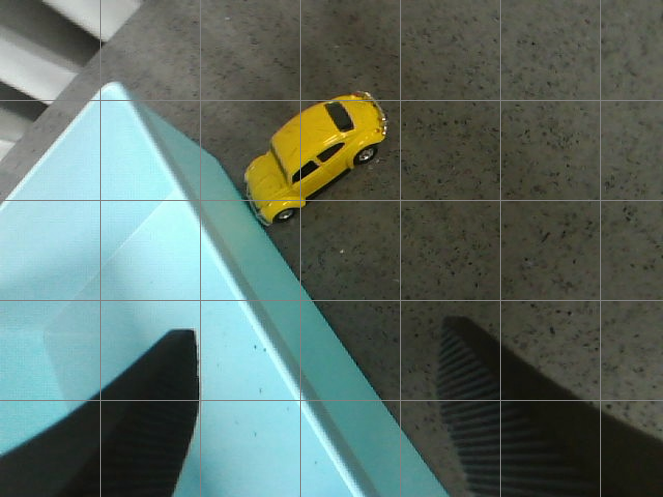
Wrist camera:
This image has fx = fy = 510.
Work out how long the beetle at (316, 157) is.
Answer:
around 112 mm
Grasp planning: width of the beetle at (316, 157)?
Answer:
around 49 mm
